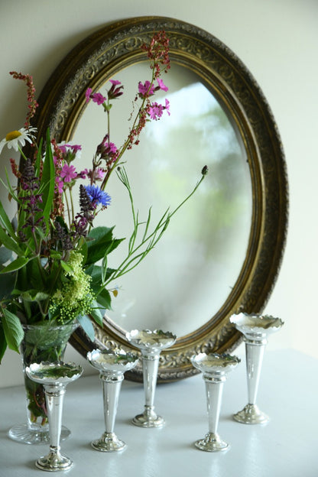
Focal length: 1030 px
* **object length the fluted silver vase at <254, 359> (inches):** 7
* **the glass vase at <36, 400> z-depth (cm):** 143
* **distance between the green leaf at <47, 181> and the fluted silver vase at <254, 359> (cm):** 43
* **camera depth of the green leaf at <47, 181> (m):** 1.39
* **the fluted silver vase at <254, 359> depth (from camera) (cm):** 157
